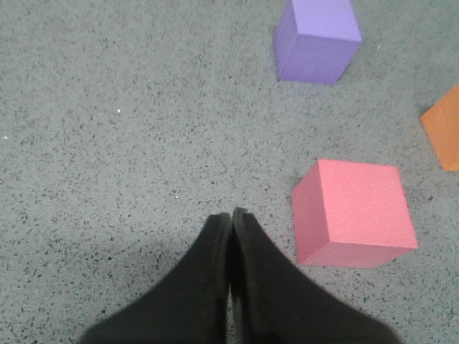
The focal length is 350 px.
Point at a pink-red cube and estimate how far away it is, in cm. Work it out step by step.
Location: (353, 222)
Edges: (292, 211), (409, 216)
Apparent span = sqrt((409 - 292)**2 + (216 - 211)**2) = 117 px
Physical span ~ 8.2 cm
Depth = focal length * physical span / apparent span = 350 * 8.2 / 117 = 24.5 cm
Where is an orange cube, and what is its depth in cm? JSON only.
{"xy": [440, 121], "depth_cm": 33.6}
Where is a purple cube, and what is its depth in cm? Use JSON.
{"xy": [318, 39], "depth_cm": 31.2}
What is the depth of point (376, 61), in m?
0.396
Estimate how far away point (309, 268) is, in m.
0.264
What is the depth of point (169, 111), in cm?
31.4
